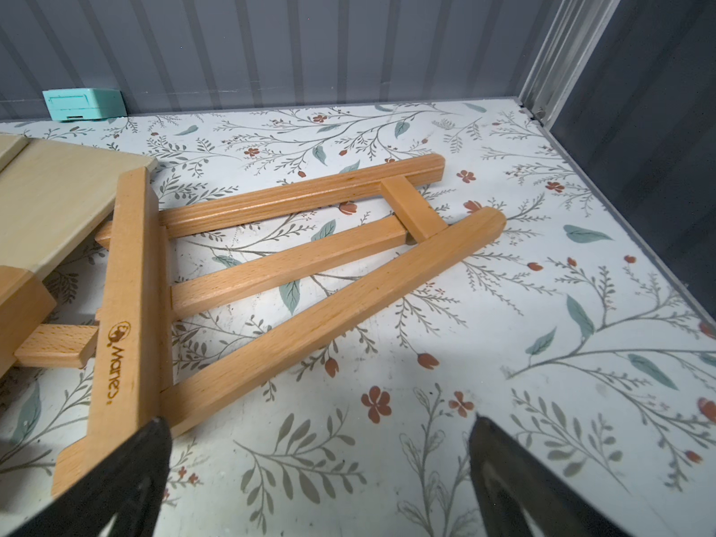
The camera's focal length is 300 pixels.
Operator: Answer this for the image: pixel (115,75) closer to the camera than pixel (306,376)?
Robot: No.
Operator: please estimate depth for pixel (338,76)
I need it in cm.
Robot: 37.4 centimetres.
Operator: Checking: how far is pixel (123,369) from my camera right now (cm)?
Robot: 12.2 centimetres.
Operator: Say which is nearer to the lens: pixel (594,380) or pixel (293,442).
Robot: Pixel (293,442).
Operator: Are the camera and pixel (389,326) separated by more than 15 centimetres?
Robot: Yes.
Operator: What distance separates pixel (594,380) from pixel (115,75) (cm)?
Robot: 53.5 centimetres.
